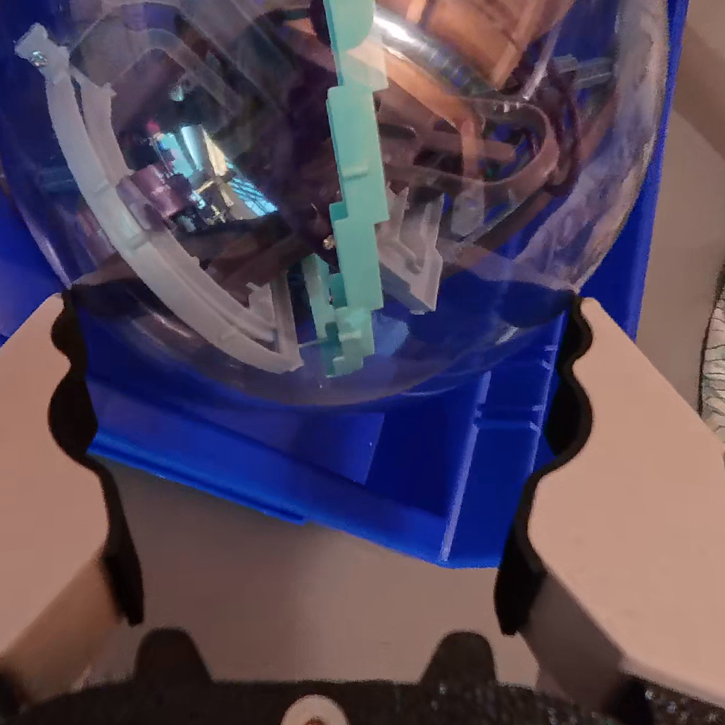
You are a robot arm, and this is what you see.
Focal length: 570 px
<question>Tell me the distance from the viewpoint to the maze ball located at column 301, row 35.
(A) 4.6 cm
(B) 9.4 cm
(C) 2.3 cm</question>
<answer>(B)</answer>
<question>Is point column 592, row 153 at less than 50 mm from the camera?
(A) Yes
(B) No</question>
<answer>(B)</answer>
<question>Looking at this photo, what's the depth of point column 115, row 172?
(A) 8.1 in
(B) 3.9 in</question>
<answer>(B)</answer>
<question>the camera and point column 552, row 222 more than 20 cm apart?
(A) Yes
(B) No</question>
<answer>(B)</answer>
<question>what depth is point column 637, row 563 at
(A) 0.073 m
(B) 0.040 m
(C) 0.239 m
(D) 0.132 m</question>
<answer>(A)</answer>
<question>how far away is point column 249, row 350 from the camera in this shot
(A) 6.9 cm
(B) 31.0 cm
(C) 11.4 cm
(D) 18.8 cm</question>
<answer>(C)</answer>
